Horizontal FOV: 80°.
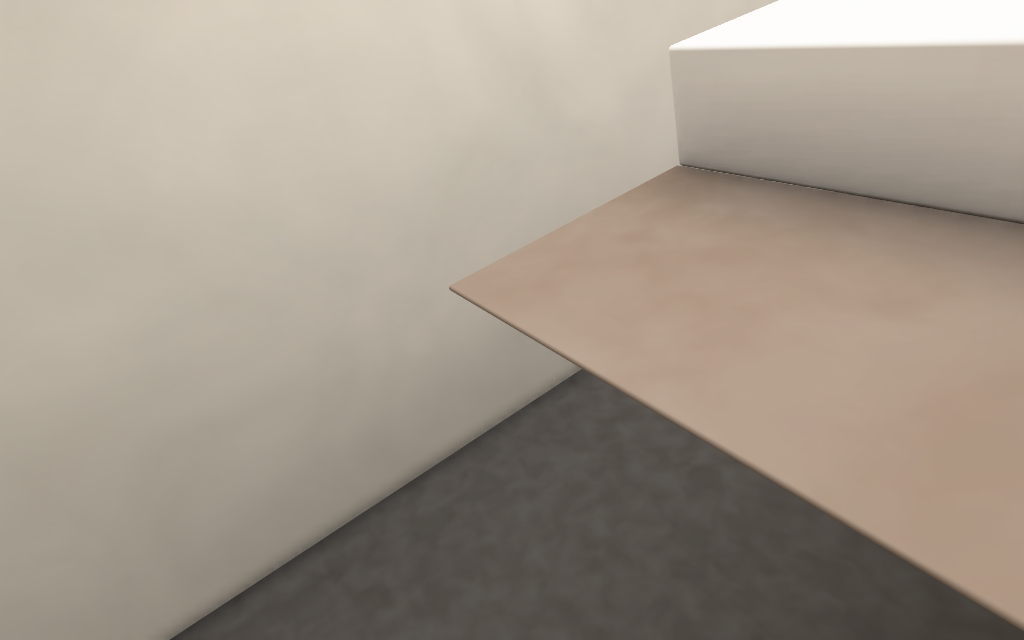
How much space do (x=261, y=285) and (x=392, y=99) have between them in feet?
1.079

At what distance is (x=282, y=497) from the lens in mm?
1009

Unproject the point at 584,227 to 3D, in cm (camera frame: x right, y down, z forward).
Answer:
(2.8, -3.6, 23.7)

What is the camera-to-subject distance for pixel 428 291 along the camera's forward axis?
1037 mm

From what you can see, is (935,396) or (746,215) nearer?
(935,396)

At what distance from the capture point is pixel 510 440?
3.875 ft

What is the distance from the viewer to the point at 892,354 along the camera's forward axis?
141 millimetres

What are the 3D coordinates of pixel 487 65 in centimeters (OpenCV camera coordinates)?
(-3.8, -39.9, 96.4)

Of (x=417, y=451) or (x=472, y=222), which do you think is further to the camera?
(x=417, y=451)

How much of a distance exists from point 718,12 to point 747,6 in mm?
87

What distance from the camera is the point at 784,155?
0.223 m

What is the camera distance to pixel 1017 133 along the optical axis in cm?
16.3

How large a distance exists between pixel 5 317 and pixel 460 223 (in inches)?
24.22

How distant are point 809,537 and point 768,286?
0.840m

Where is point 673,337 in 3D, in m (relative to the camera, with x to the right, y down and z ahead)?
(0.043, 0.005, 0.166)

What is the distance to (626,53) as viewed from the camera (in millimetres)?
1108

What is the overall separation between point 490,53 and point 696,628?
87.7 cm

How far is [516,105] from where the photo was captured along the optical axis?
1.016 metres

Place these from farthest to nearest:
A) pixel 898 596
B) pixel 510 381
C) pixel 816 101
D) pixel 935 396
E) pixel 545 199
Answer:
pixel 510 381, pixel 545 199, pixel 898 596, pixel 816 101, pixel 935 396

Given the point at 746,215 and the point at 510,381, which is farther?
the point at 510,381

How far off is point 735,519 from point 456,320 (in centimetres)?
55.2

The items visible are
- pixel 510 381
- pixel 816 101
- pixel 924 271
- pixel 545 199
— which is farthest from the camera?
pixel 510 381

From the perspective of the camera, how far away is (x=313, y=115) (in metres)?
0.843
